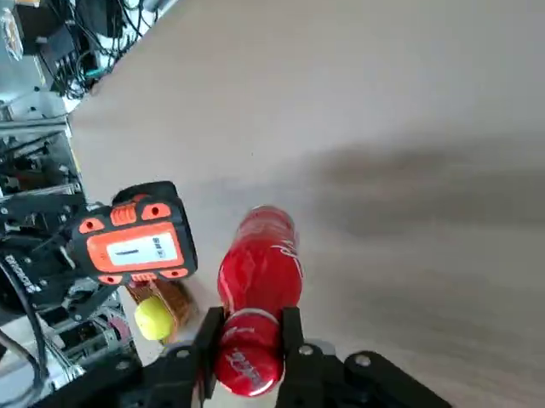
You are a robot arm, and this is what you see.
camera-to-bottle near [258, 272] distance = 16.9 centimetres
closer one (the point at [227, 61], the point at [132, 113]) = The point at [227, 61]
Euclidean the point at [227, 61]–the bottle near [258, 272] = 45.5 centimetres
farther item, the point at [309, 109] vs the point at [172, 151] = The point at [172, 151]
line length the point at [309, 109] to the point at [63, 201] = 30.9 centimetres
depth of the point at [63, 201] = 30.1 centimetres
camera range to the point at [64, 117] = 118.4 centimetres
